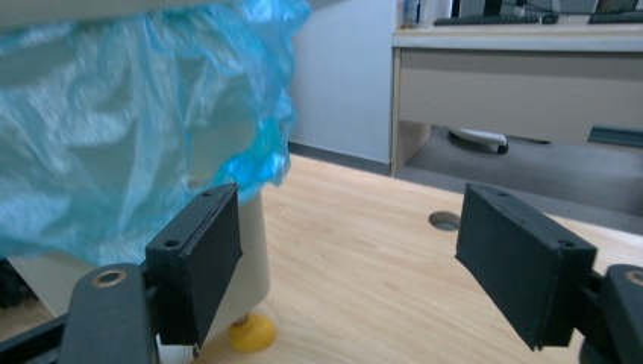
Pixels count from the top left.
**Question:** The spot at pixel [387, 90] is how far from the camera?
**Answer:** Roughly 158.8 cm

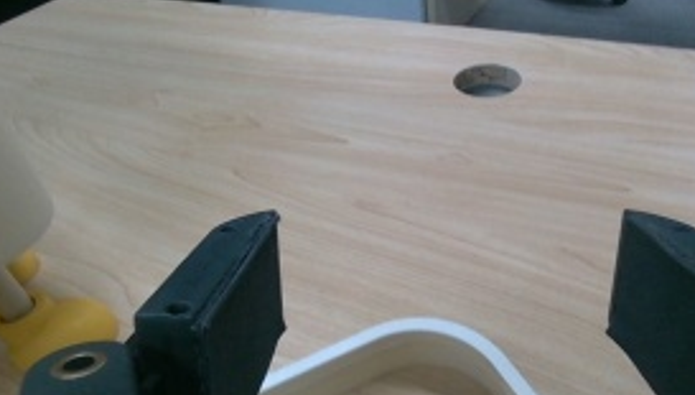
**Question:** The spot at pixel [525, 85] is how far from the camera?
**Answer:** Roughly 38.9 cm

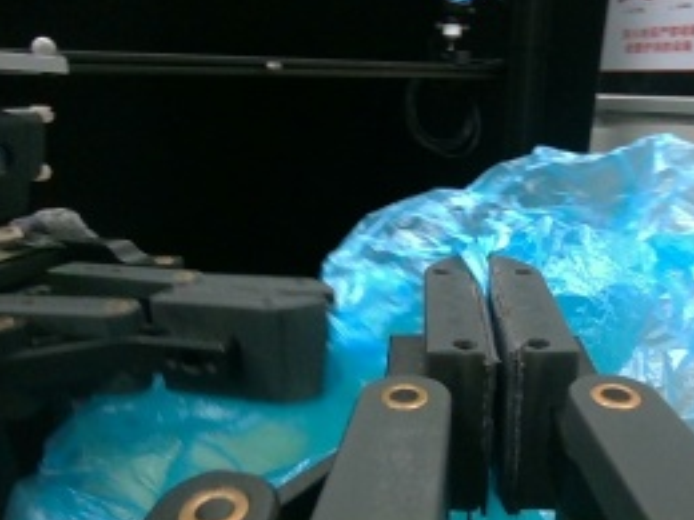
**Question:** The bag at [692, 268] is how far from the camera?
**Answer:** Roughly 15.0 cm

